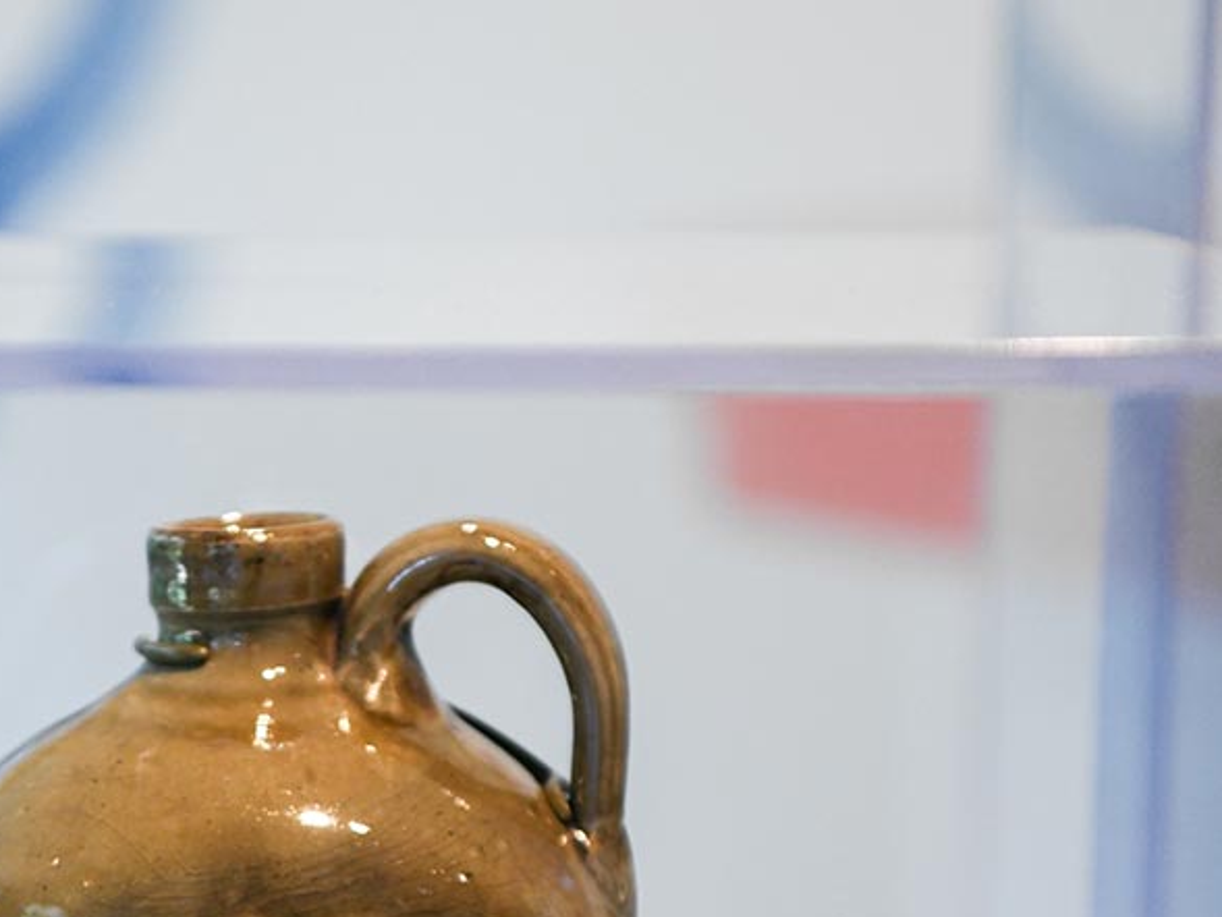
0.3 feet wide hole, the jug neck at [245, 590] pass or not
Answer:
Yes.
